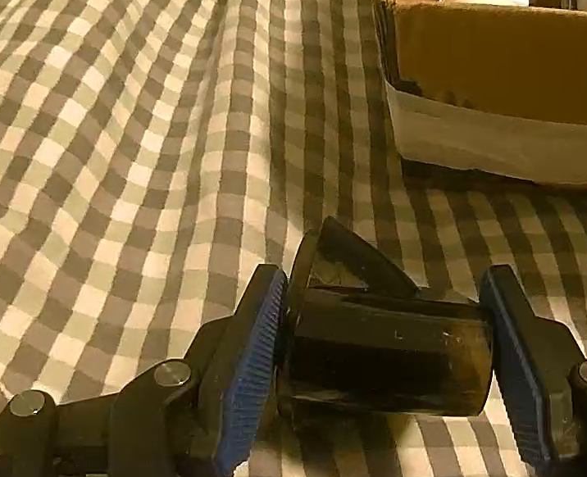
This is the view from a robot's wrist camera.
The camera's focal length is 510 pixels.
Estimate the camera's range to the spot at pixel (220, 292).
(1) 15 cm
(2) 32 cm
1
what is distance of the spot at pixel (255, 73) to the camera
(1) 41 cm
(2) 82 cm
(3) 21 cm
3
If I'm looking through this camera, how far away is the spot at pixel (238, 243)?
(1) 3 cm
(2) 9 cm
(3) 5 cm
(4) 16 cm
4
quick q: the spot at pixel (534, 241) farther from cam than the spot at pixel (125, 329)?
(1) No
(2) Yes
2
